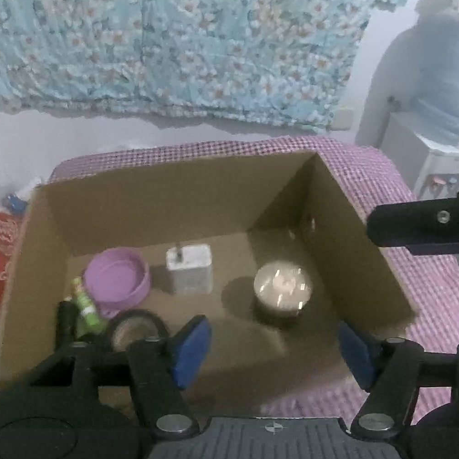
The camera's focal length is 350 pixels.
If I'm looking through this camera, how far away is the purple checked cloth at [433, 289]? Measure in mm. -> 394 mm.
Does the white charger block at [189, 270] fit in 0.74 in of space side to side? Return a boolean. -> False
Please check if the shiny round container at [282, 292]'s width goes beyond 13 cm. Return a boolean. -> False
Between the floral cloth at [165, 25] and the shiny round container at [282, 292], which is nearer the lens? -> The shiny round container.
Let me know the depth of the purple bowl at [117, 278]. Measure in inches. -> 12.9 in.
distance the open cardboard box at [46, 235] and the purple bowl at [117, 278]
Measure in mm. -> 89 mm.
